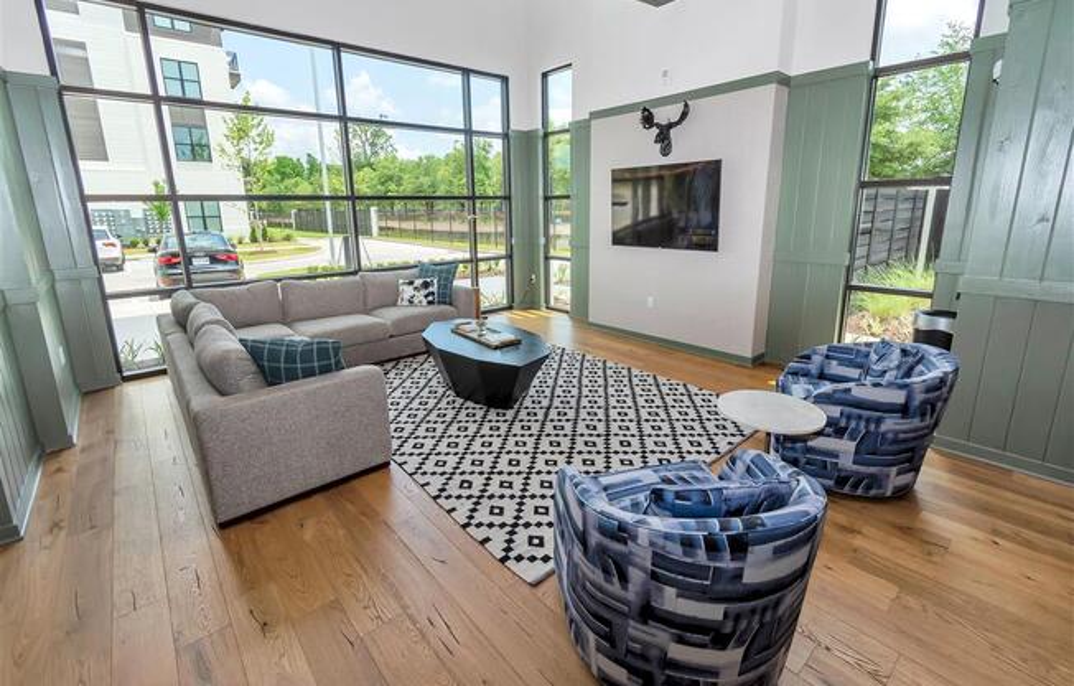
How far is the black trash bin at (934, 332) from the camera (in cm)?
350.1
